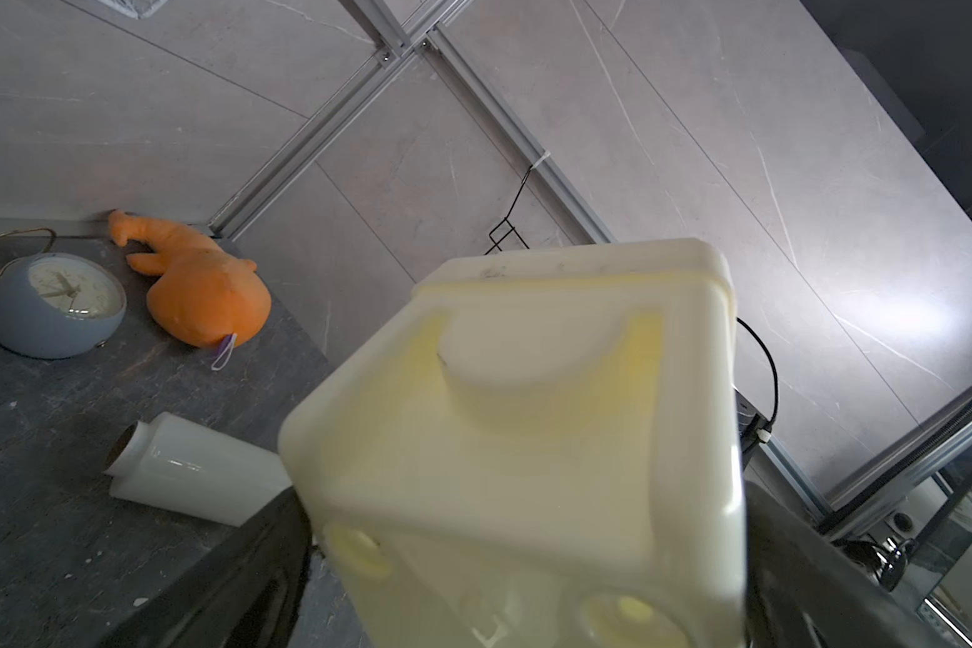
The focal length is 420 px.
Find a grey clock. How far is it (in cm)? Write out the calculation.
Location: (54, 302)
Edge pixels: (52, 252), (52, 358)
Span in pixels = 358 − 252 = 106 px
Physical span ≈ 8.8 cm
Depth = focal length × physical span / span in pixels = 420 × 8.8 / 106 = 34.9 cm
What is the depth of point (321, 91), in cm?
66.3
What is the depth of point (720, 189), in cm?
68.8
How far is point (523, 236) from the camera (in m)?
0.720
